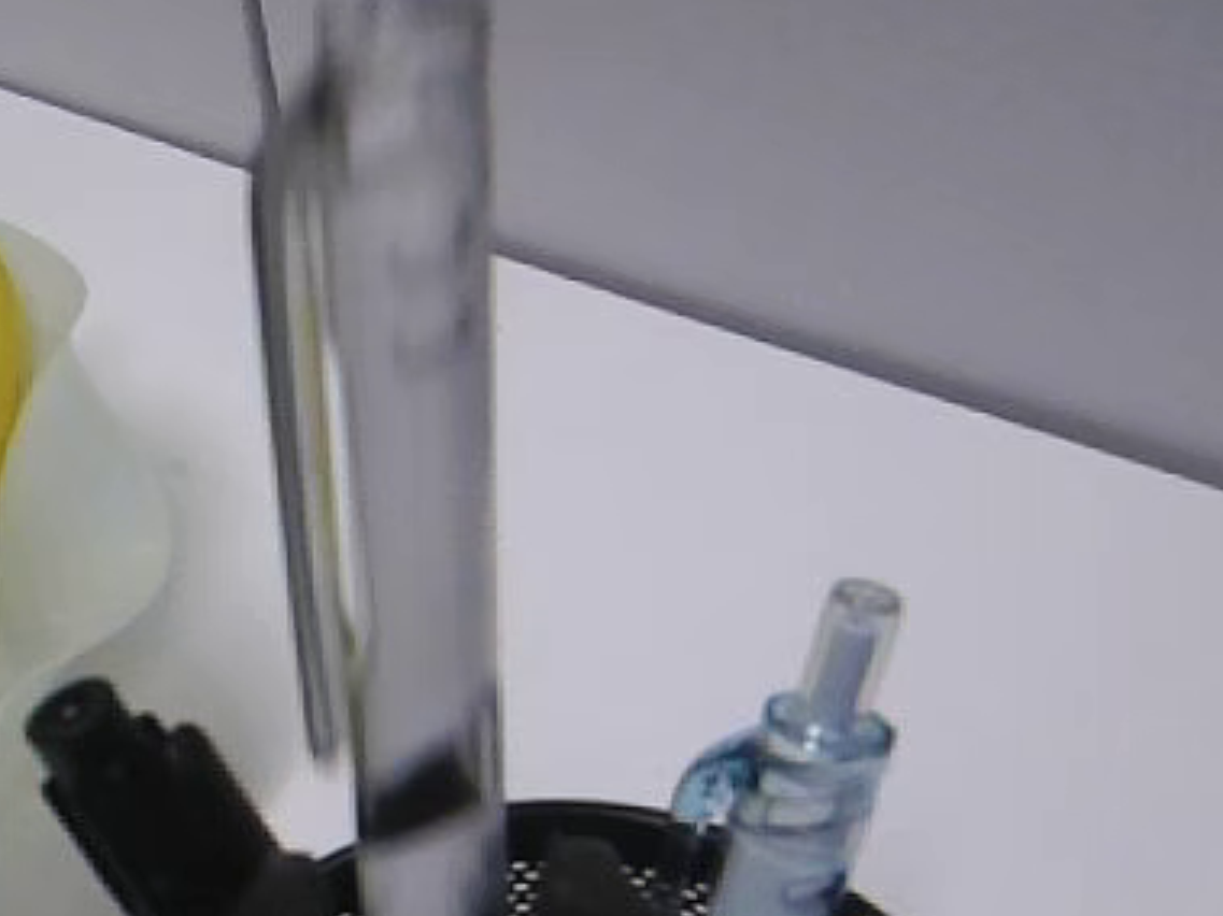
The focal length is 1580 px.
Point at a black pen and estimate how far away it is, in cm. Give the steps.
Location: (140, 775)
Edge pixels: (80, 855), (222, 758)
Apparent size = √((222 − 80)² + (855 − 758)²) = 172 px
True size ≈ 1.4 cm
Distance = focal length × true size ÷ apparent size = 1580 × 1.4 ÷ 172 = 12.9 cm
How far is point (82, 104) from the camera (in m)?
0.411
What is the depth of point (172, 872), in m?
0.128
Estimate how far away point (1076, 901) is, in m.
0.245
